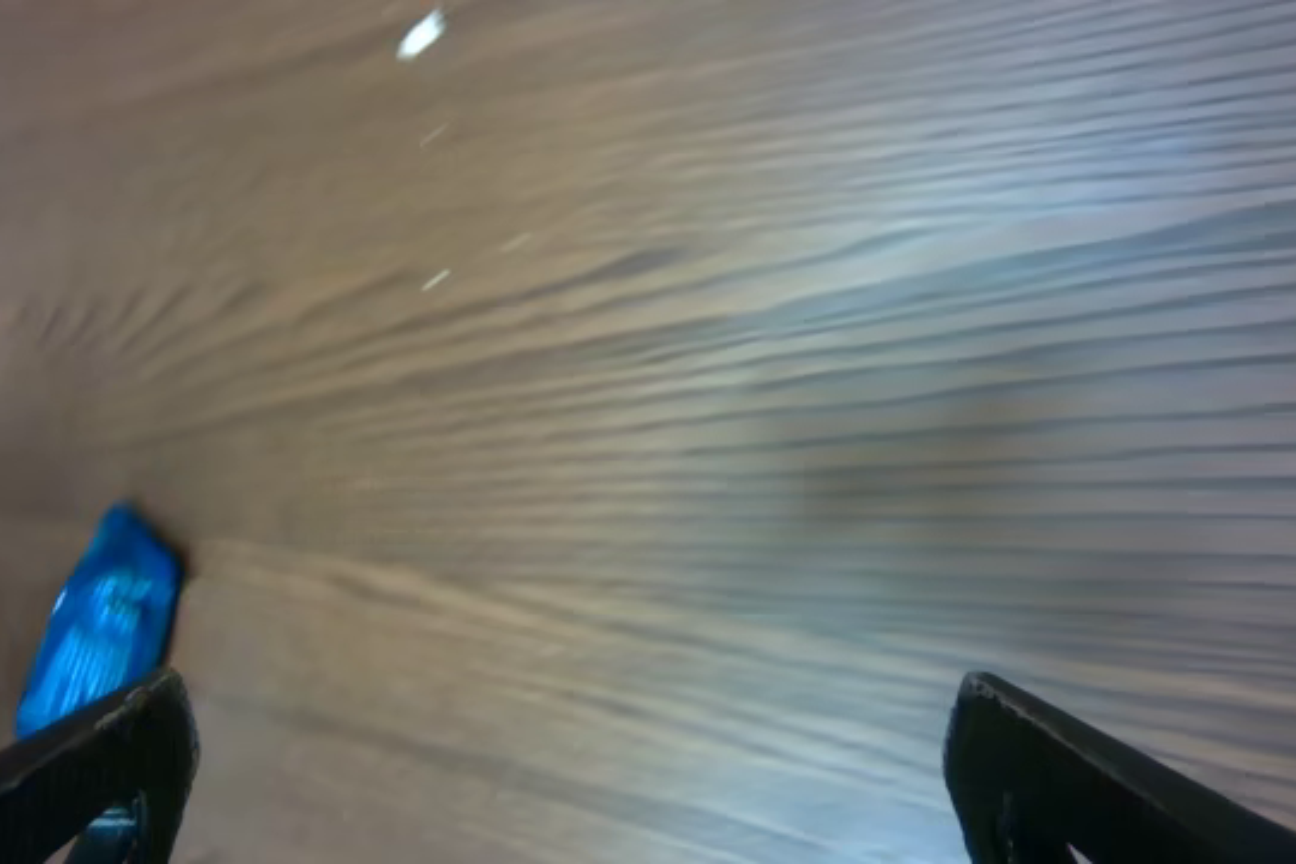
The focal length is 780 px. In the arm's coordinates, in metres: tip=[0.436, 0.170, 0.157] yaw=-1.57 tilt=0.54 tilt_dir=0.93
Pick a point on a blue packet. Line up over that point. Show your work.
Blue packet: at (111, 613)
Going straight down, the gripper lands at: (795, 485)
Error right in the image ≈ -0.297 m
Error up in the image ≈ -0.082 m
Image right, in the arm's axes = (cos(yaw), sin(yaw)) = (cos(-1.57), sin(-1.57)) = (0.001, -1.000)
Image up, in the arm's axes = (-sin(yaw), cos(yaw)) = (1.000, 0.001)
Move = error right × image right + error up × image up = -0.297 × (0.001, -1.000) + (-0.082) × (1.000, 0.001) = (-0.082, 0.297) m
Target = tip + move = (0.436, 0.170) + (-0.082, 0.297) = (0.354, 0.467) m
Length of the move = √((-0.082)² + 0.297²) = 0.308 m
Lined up before the move (within 0.02 m)? 0.308 ≥ 0.02, so no
